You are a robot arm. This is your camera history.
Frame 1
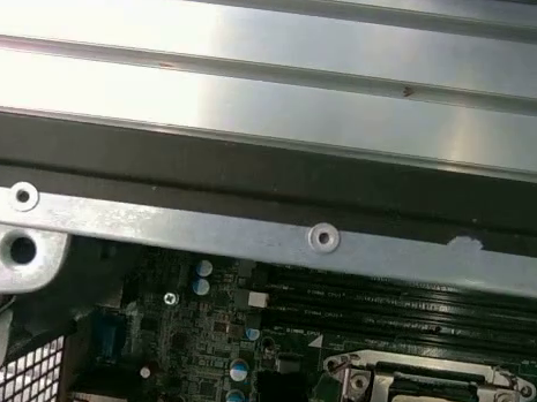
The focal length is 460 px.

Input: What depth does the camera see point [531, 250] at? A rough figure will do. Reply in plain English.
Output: Measured from the camera, point [531, 250] is 8 cm away.
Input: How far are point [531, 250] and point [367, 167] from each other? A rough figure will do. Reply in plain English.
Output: distance from point [531, 250] to point [367, 167] is roughly 3 cm
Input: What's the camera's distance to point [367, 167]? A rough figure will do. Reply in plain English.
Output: The camera sees point [367, 167] at a depth of 7 cm.
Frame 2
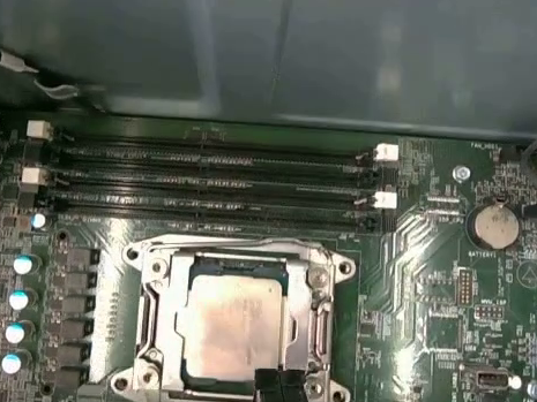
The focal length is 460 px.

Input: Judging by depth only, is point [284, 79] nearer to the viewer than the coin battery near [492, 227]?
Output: yep
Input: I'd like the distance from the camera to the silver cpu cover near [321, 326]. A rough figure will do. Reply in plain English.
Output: The distance from the camera to the silver cpu cover near [321, 326] is 19 cm.
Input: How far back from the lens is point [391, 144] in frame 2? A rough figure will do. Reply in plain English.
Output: Point [391, 144] in frame 2 is at a depth of 21 cm.
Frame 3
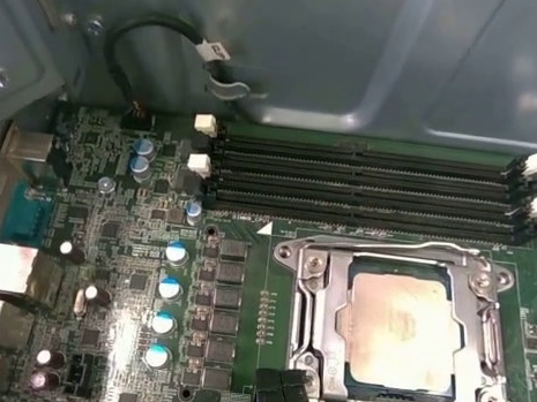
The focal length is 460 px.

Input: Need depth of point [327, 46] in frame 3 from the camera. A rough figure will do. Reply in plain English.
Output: Judging by eye, point [327, 46] in frame 3 is 18 cm from the camera.
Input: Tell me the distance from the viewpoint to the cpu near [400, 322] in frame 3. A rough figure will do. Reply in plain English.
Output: The depth at the cpu near [400, 322] in frame 3 is 18 cm.
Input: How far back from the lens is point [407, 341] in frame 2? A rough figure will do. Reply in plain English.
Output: Along the camera's viewing axis, point [407, 341] in frame 2 is 20 cm out.
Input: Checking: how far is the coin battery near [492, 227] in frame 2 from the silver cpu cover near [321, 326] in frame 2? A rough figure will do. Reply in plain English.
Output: Taking depth into account, the coin battery near [492, 227] in frame 2 and the silver cpu cover near [321, 326] in frame 2 are 9 cm apart.
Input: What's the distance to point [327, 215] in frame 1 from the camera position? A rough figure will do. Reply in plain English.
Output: From the lens, point [327, 215] in frame 1 is about 8 cm away.
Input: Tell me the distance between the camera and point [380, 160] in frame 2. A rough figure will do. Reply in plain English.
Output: Point [380, 160] in frame 2 lies at roughly 20 cm from the camera.
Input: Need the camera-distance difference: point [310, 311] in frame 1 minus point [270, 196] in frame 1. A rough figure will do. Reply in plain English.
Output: The front-to-back separation from point [270, 196] in frame 1 back to point [310, 311] in frame 1 is 15 cm.
